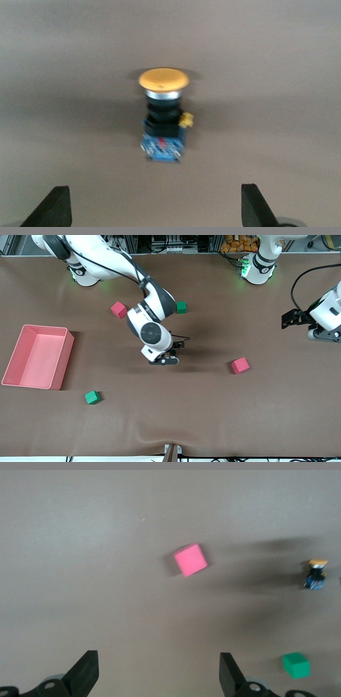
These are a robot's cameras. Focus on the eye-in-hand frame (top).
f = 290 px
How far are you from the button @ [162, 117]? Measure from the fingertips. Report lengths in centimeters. 9.5 cm
